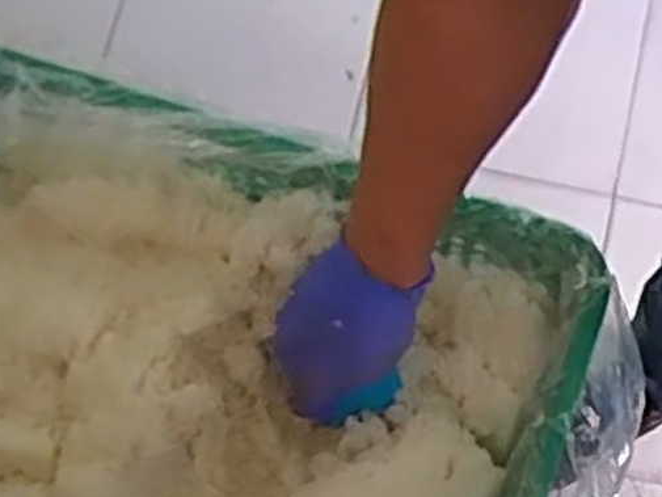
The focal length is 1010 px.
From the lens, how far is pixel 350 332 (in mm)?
626

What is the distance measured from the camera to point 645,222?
4.550 ft

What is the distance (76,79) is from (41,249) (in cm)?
11.9

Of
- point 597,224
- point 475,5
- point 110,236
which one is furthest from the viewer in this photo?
point 597,224

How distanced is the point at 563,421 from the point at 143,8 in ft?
3.593

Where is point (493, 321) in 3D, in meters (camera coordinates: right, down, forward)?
(0.117, 0.053, 0.716)

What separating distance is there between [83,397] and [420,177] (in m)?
0.297

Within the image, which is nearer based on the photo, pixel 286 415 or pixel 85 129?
pixel 85 129

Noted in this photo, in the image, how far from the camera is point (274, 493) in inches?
27.25

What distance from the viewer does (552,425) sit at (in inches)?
24.20

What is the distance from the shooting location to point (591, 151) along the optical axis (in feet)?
4.545

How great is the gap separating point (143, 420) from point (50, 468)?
71 millimetres

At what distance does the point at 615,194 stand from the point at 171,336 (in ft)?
2.881

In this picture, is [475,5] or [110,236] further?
[110,236]

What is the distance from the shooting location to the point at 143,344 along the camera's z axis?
0.677 m

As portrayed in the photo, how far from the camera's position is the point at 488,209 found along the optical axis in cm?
65.2

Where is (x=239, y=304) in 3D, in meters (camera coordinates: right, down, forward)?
(-0.063, 0.040, 0.703)

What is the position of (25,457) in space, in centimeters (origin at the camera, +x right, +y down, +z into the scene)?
(-20.1, 13.8, 67.2)

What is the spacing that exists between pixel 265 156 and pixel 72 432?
0.729 ft

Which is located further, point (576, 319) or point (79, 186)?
point (79, 186)

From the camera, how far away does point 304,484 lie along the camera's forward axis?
0.674 metres

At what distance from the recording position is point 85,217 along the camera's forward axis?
0.716 m

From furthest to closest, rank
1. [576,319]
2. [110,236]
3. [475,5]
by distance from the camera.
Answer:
[110,236] > [576,319] > [475,5]
